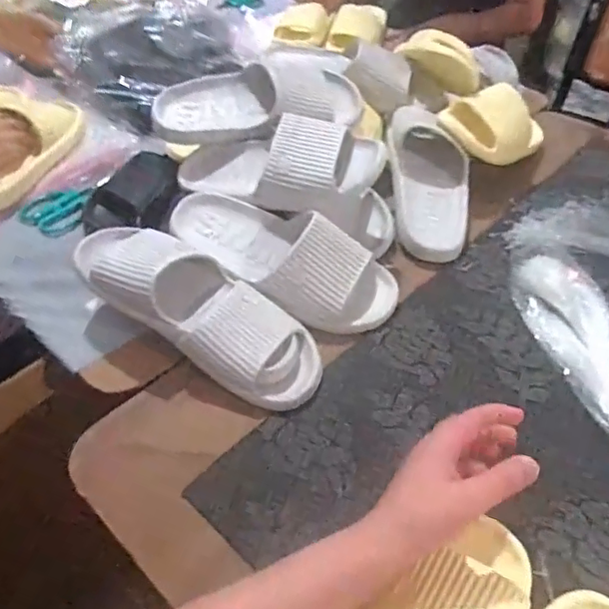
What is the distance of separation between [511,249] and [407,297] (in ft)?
0.539

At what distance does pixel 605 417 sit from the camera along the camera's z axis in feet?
1.878

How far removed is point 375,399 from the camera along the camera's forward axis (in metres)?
0.584

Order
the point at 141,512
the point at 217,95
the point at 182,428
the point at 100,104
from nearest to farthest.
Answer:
1. the point at 141,512
2. the point at 182,428
3. the point at 217,95
4. the point at 100,104

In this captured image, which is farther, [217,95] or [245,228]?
[217,95]

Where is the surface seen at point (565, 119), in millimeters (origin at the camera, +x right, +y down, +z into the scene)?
(448, -317, 978)

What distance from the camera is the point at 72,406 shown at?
2.212 ft

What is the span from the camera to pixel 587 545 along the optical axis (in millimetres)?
491

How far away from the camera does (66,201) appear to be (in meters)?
0.776

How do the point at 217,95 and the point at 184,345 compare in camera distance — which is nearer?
the point at 184,345

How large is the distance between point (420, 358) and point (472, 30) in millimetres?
949

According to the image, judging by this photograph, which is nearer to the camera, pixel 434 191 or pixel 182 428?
pixel 182 428

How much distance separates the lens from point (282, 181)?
2.123 feet

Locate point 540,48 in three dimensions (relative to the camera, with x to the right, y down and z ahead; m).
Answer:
(1.020, -1.106, 2.462)

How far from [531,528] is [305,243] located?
345 millimetres

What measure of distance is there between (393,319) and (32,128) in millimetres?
565

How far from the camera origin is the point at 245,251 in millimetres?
667

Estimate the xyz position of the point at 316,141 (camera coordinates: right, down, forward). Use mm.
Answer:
(14, -186, 653)

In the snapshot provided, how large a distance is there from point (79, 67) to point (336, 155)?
21.50 inches

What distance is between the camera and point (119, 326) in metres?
0.655

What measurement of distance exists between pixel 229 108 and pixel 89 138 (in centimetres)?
25.2

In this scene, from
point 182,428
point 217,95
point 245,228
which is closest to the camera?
point 182,428

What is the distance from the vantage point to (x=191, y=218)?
669 mm
